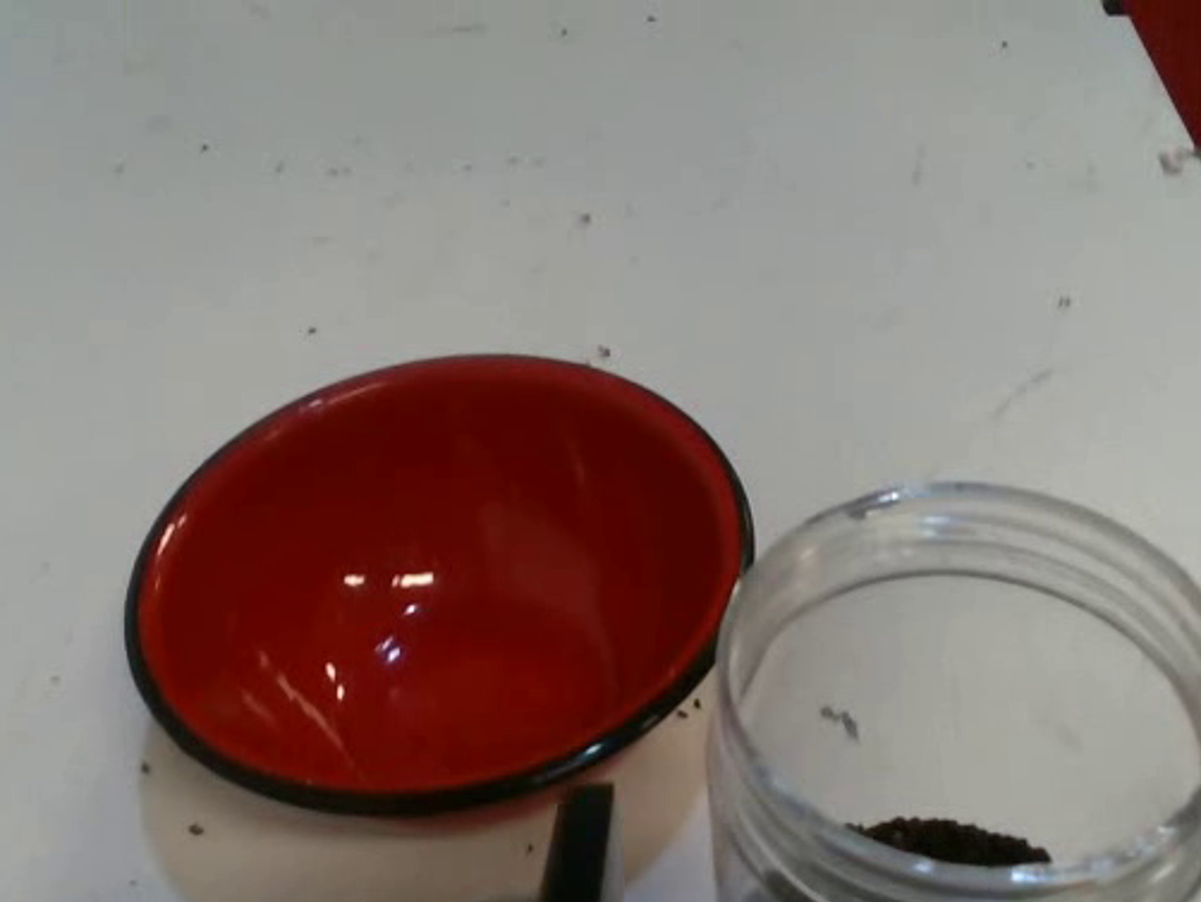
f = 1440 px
* **true width of the red bowl @ (441,584):** 15.1 centimeters
* **distance camera to the red bowl @ (441,584):** 42.0 centimeters
